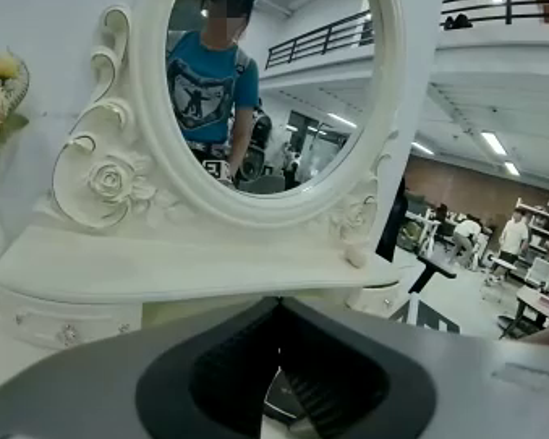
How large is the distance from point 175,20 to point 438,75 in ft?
9.931

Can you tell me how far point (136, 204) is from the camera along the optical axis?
1.110 feet

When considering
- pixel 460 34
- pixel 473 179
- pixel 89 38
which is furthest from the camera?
pixel 473 179

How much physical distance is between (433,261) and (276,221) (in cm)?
114.1

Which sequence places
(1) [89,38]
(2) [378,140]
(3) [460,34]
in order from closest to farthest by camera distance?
1. (1) [89,38]
2. (2) [378,140]
3. (3) [460,34]

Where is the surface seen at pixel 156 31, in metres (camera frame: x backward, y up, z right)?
(-0.245, 0.241, -0.157)

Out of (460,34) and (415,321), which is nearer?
(415,321)

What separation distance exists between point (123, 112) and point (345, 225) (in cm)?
49.2

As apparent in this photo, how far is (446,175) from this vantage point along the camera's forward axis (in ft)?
14.557

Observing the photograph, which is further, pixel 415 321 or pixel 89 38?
pixel 89 38

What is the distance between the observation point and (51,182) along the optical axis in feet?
0.911

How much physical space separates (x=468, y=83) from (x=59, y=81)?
3.359 meters

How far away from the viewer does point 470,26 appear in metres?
1.795

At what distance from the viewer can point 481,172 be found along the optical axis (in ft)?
12.983

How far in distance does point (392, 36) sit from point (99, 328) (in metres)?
0.735

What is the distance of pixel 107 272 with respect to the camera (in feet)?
0.893

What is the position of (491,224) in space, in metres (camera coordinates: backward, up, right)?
(-3.889, -0.229, 4.211)

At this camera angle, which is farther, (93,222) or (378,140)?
(378,140)

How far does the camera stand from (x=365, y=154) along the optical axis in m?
0.518

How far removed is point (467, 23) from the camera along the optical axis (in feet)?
5.952

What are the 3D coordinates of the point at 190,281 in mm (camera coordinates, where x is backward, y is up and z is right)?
(-320, -84, -112)

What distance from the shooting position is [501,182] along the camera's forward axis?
370.8 centimetres

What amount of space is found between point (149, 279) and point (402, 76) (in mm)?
634
